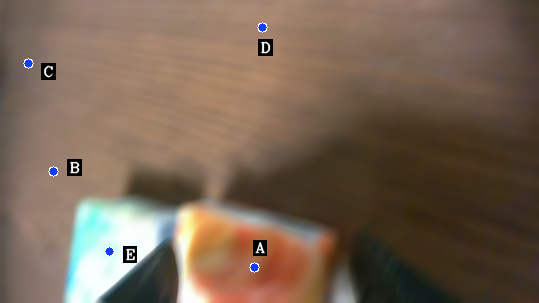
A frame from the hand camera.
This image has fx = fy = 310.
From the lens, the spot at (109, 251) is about 4.8 inches away.
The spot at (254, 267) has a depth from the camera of 3.6 inches.
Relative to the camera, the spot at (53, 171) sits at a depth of 7.5 inches.
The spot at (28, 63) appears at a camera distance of 8.6 inches.
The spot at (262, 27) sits 5.3 inches from the camera.
